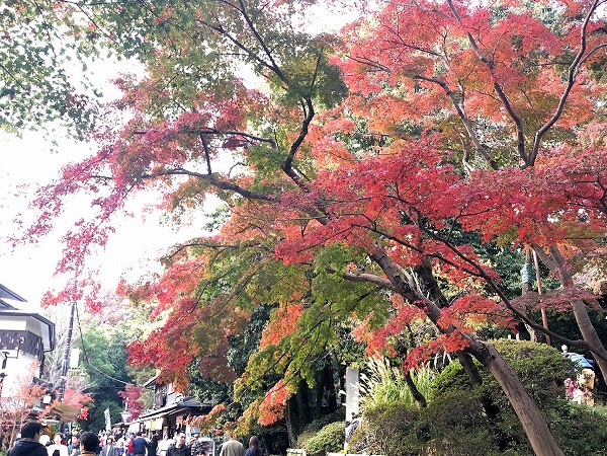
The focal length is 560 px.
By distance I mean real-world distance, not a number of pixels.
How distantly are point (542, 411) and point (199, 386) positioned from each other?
1304 cm

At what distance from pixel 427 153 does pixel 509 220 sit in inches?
56.0

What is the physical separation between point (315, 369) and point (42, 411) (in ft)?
43.7

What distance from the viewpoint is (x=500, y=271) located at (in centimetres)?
1770

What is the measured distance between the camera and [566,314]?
17547 millimetres

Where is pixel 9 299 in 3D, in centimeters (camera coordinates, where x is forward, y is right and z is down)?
(2598, -1369, 332)

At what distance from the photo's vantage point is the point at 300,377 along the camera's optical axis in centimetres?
1084

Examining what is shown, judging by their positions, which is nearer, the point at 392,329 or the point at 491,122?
the point at 392,329

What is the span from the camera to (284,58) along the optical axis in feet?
27.1

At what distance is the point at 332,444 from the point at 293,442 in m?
3.80

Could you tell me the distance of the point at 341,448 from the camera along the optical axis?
13367mm

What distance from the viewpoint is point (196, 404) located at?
27.5 metres

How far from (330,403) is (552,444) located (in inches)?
460

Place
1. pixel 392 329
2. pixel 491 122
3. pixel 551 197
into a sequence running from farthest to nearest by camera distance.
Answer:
pixel 491 122 → pixel 392 329 → pixel 551 197

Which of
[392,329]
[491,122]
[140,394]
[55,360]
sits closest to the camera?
[392,329]

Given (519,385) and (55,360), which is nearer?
(519,385)

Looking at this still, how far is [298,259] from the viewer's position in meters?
8.16

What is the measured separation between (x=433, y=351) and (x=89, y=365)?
37.6 meters

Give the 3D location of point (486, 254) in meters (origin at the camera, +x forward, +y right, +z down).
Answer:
(17.50, 5.73, 0.84)

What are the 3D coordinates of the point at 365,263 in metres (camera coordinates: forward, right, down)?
(11.37, 1.27, 0.73)

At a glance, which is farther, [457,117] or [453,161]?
[453,161]

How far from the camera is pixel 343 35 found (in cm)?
1070

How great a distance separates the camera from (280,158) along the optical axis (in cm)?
863
